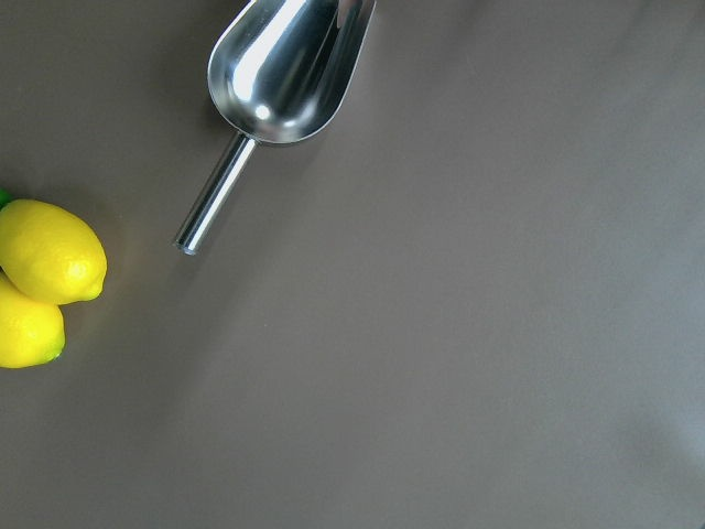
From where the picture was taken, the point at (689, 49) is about 39.3 cm away.
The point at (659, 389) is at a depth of 42.8 cm.
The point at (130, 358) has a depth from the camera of 43.2 cm.
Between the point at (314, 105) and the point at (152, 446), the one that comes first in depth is the point at (314, 105).
